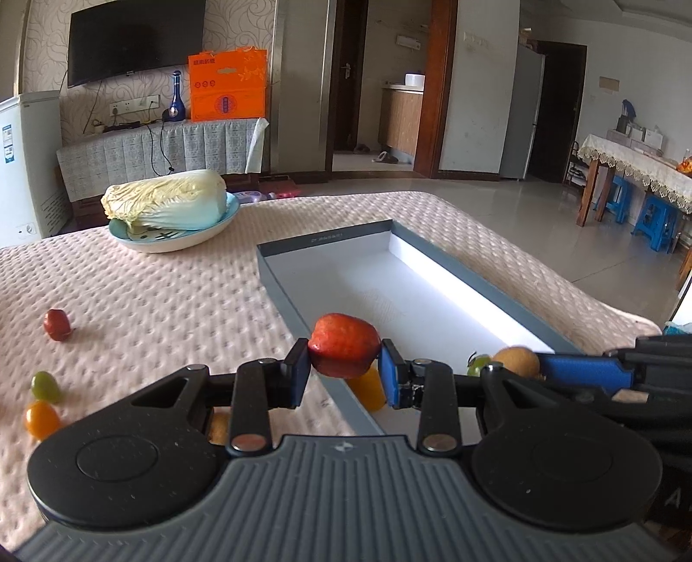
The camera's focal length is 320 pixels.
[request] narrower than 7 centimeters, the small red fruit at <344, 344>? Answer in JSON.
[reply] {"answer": true}
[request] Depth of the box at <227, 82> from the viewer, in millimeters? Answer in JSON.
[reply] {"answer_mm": 1361}
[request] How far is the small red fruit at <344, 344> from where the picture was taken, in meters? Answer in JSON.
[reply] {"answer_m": 0.139}
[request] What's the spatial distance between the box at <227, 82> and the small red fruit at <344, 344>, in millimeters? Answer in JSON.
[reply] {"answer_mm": 1682}
